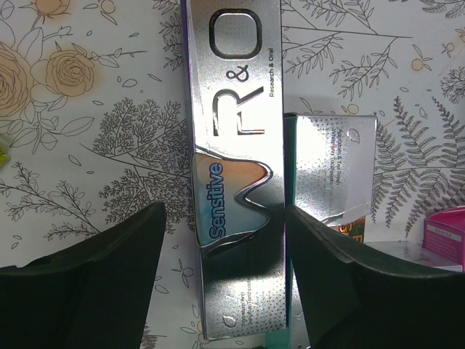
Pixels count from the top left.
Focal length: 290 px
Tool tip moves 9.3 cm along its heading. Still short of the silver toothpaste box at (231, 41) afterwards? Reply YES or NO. NO
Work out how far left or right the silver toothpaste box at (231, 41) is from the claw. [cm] right by 0.3
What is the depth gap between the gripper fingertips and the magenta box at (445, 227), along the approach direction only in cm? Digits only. 1.6
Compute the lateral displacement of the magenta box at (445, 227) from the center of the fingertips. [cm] right by 15.1
